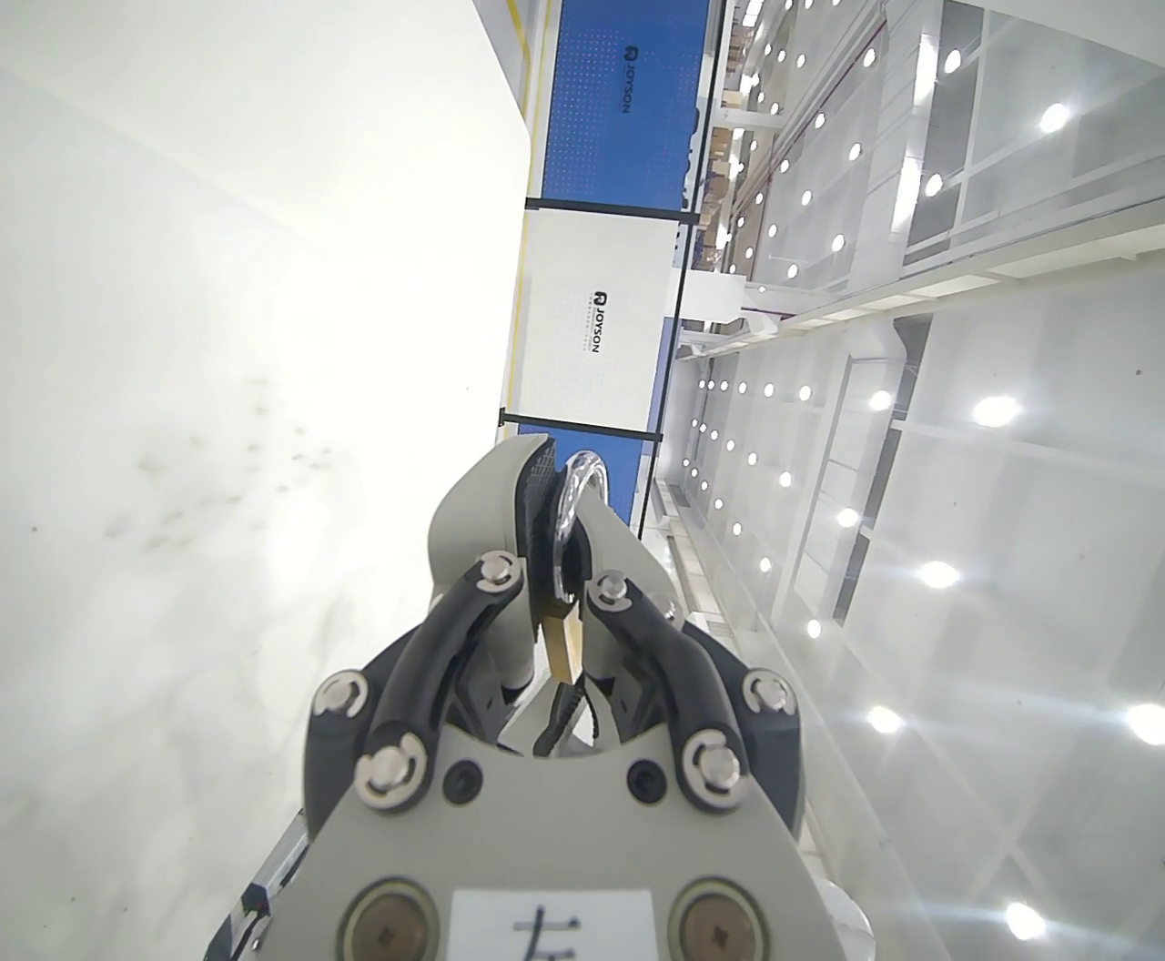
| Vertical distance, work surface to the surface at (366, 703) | 124 millimetres |
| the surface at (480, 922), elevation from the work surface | 152 millimetres |
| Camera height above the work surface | 154 millimetres |
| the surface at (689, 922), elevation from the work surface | 176 millimetres |
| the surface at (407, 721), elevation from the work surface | 134 millimetres |
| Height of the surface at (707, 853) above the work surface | 179 millimetres |
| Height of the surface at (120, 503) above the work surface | 0 millimetres |
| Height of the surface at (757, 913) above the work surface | 184 millimetres |
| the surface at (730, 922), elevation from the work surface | 181 millimetres |
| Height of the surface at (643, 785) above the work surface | 171 millimetres |
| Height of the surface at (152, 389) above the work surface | 0 millimetres |
